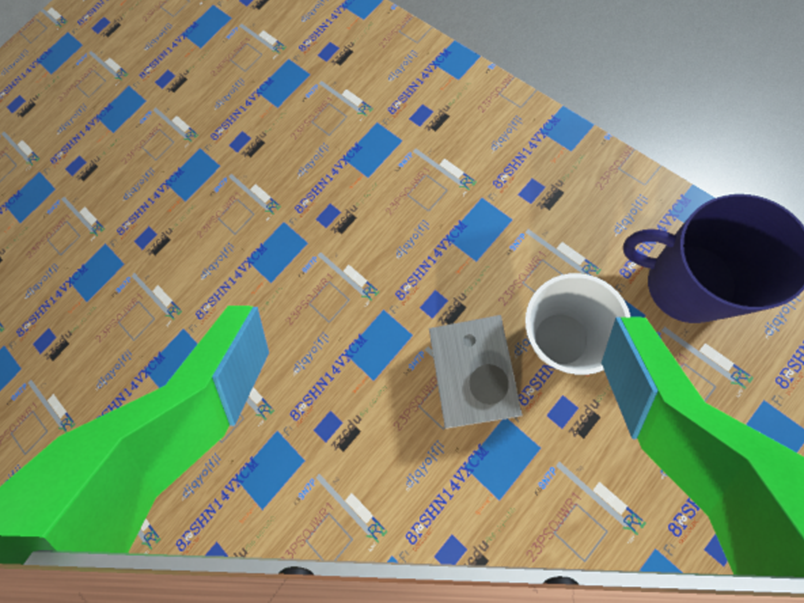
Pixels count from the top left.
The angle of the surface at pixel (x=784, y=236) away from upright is 3 degrees.
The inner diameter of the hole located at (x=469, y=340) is 1 centimetre.
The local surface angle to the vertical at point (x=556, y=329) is 90 degrees.
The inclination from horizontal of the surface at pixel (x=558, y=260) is 0 degrees.
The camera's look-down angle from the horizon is 73 degrees.
